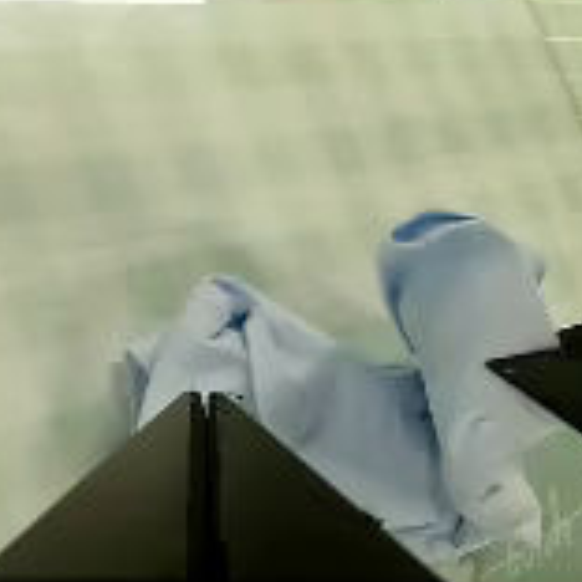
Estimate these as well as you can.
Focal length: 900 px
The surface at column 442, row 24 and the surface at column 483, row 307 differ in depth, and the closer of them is the surface at column 483, row 307.
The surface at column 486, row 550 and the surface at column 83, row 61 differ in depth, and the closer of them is the surface at column 83, row 61.
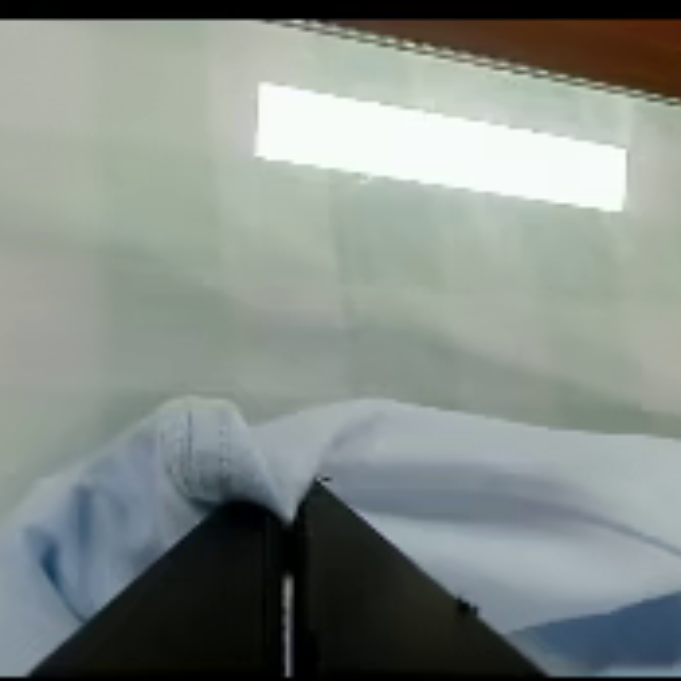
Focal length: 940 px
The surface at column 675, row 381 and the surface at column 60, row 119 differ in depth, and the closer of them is the surface at column 60, row 119.
